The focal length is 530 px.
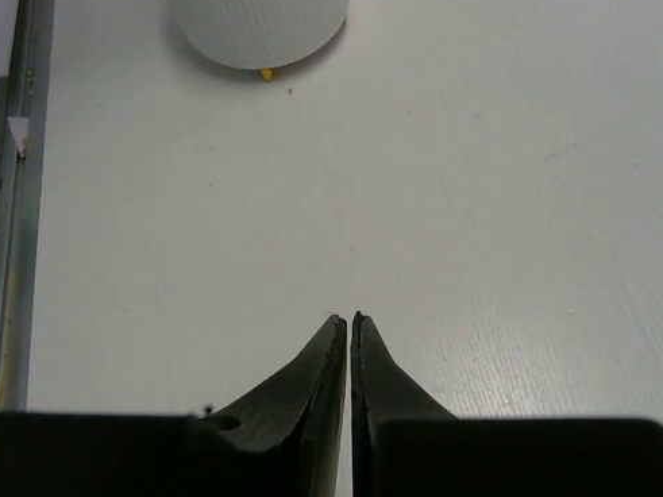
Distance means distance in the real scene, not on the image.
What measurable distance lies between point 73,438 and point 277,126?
0.41 metres

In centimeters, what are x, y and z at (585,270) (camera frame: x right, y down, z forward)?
(16.5, 1.4, 33.1)

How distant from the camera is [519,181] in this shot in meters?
0.37

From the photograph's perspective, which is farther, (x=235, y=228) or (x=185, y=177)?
(x=185, y=177)

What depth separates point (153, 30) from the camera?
1.657ft

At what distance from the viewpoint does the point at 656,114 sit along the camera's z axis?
37.9 cm

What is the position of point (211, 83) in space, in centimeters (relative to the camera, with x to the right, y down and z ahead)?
(-10.1, -14.0, 46.2)

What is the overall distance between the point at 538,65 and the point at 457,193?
140 millimetres

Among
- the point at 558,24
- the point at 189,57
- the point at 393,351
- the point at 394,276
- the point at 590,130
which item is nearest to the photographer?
the point at 393,351

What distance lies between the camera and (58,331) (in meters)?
0.37

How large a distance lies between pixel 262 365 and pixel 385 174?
162 mm

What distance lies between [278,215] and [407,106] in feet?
0.44

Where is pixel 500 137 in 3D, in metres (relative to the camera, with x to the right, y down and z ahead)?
(0.127, -0.083, 0.391)

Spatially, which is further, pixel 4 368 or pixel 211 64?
pixel 211 64

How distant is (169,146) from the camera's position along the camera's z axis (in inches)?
17.13

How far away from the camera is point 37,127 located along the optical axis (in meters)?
0.49

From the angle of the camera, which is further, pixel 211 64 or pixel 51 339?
pixel 211 64

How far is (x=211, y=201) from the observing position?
402 millimetres

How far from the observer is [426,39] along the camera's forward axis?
44.9 cm

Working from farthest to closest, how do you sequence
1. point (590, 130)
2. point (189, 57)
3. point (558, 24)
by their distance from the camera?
point (189, 57)
point (558, 24)
point (590, 130)

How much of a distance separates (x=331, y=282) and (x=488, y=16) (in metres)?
0.28

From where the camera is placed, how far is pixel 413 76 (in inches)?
16.99

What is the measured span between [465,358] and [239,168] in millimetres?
221
